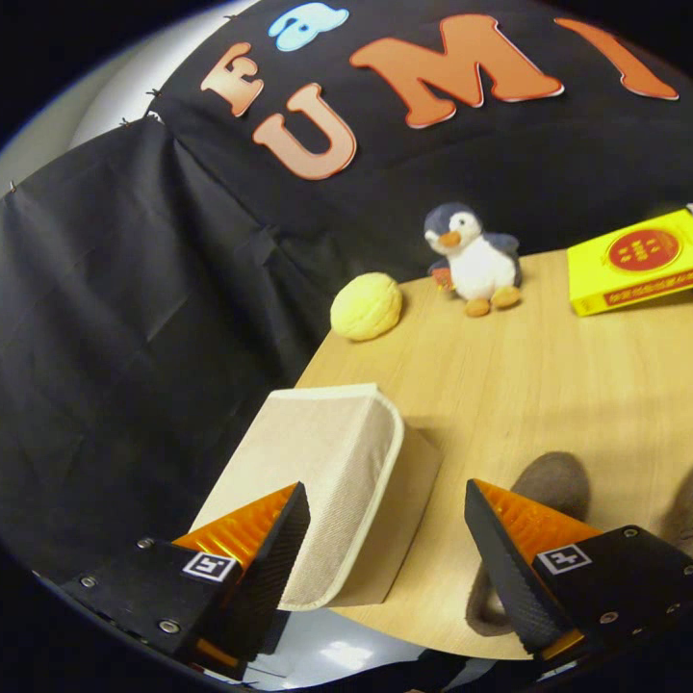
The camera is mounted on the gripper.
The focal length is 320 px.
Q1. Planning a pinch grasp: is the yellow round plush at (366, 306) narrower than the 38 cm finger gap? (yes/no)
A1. yes

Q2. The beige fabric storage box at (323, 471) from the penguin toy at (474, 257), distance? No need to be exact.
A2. 49 cm

